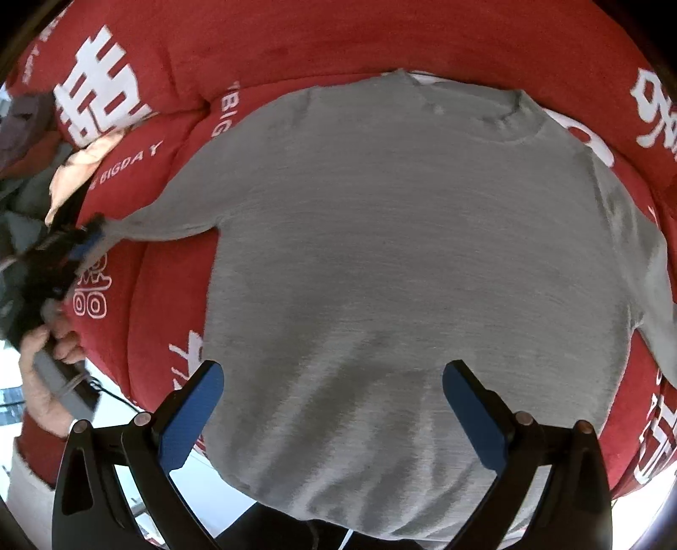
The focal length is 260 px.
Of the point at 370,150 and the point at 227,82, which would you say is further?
the point at 227,82

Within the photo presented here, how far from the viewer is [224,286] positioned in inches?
8.44

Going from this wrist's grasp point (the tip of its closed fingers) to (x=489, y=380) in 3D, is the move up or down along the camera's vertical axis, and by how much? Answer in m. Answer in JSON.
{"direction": "down", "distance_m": 0.029}

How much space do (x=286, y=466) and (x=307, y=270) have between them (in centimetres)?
17.0

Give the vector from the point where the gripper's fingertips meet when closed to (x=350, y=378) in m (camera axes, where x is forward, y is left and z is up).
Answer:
(0.049, -0.012, -0.028)

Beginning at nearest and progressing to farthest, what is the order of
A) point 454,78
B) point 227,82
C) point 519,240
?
point 519,240, point 454,78, point 227,82

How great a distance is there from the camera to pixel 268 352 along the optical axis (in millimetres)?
198

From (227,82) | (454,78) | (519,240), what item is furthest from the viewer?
(227,82)

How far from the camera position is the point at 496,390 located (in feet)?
0.497

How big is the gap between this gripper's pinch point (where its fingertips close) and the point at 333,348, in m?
0.056

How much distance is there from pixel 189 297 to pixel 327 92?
261 millimetres

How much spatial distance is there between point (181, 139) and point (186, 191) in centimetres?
16.7

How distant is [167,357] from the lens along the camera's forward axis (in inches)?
9.58

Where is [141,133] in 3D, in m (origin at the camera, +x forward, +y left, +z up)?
(0.338, 0.367, 0.297)

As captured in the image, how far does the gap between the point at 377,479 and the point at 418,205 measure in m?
0.219

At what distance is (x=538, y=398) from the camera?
14.1 centimetres

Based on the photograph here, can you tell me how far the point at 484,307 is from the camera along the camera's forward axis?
0.163 meters

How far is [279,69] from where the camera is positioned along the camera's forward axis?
0.225 meters

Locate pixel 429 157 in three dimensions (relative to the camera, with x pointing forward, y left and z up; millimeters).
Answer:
(189, -82, 110)

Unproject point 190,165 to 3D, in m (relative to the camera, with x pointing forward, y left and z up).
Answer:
(0.267, 0.177, 0.153)

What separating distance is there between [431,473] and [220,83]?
49.4 cm

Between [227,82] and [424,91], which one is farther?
[227,82]

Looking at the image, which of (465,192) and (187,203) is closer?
(465,192)

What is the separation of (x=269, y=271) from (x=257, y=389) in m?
0.097

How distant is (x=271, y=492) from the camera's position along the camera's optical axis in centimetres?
20.2

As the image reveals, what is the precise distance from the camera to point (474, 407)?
3.01 inches

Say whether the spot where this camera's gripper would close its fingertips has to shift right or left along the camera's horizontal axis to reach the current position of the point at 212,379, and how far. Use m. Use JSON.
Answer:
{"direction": "left", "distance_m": 0.052}
